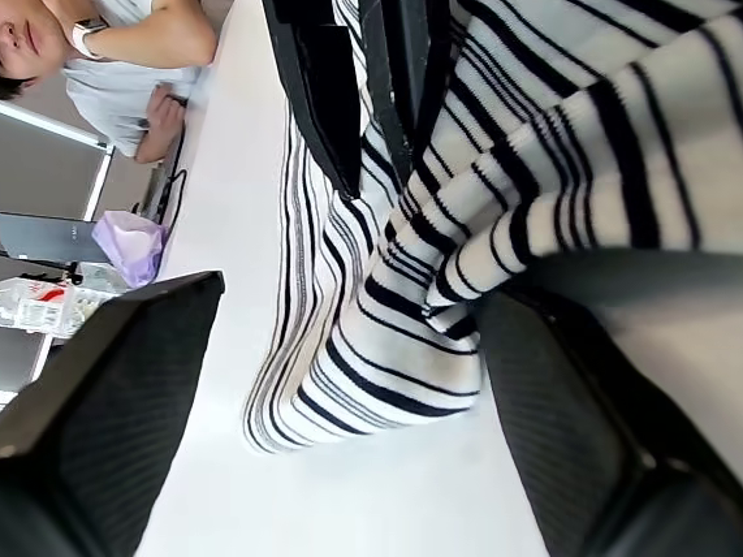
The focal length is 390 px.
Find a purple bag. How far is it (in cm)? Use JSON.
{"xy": [130, 238], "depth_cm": 60.5}
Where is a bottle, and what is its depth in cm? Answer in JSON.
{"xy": [18, 303], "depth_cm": 53.0}
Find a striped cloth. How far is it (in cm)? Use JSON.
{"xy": [672, 81], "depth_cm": 6.9}
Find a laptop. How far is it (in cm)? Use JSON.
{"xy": [50, 238], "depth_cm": 73.8}
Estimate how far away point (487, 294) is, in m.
0.086
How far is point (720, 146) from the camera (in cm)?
6.6
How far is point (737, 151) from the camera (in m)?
0.065
